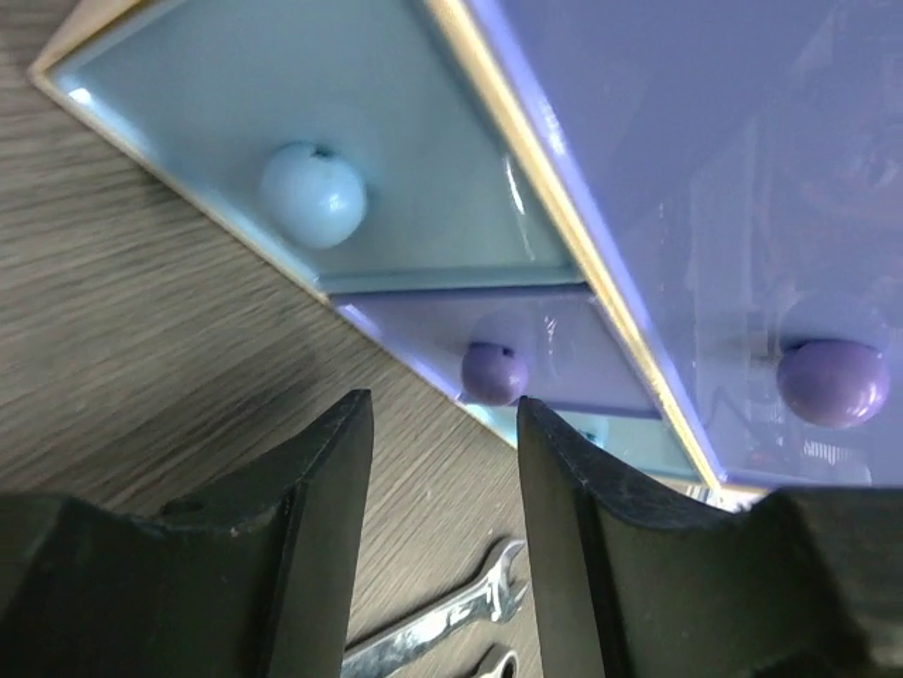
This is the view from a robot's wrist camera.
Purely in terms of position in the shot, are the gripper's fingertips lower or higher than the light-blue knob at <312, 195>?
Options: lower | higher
lower
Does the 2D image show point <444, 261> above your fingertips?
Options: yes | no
yes
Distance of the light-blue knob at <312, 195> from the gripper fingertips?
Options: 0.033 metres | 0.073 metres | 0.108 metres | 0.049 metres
0.073 metres
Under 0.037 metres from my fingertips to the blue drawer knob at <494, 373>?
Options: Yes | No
Yes
